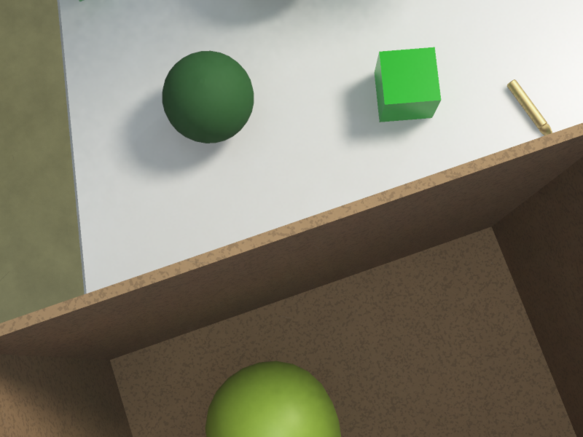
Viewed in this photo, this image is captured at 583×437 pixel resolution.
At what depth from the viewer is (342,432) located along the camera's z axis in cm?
47.0

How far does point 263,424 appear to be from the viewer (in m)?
0.396

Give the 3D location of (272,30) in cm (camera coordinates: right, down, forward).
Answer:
(-1.3, -12.6, 52.3)

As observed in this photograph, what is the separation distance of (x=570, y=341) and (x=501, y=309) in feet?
0.212

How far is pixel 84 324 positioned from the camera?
30.7cm

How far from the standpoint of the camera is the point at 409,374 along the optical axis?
475mm

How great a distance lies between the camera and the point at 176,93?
1.514 feet

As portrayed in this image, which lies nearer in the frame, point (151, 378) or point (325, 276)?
point (325, 276)

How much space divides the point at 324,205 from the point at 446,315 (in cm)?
10.3

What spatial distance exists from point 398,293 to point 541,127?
142mm

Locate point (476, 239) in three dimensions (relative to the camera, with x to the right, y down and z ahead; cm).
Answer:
(11.6, 1.4, 49.1)

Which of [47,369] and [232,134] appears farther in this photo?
[232,134]

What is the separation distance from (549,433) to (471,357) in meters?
0.063

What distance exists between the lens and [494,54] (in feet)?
1.696

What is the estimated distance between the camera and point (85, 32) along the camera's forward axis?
525 millimetres

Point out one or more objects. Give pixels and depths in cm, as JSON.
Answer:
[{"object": "ball", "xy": [208, 97], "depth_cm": 45.7}, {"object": "cube", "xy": [407, 84], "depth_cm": 47.8}]

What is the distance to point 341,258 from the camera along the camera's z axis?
1.260ft

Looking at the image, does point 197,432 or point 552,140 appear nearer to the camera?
point 552,140
